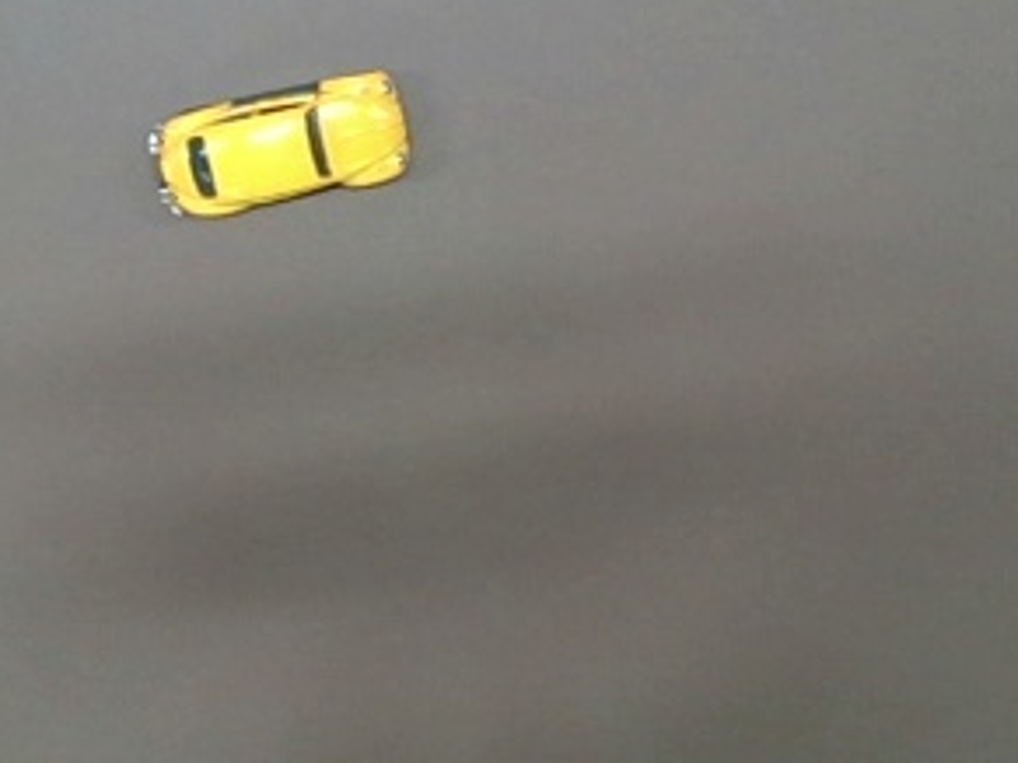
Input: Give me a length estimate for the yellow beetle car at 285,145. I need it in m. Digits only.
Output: 0.105
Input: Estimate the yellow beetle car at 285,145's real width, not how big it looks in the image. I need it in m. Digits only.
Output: 0.044
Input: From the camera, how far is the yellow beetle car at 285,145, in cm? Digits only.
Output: 56.4
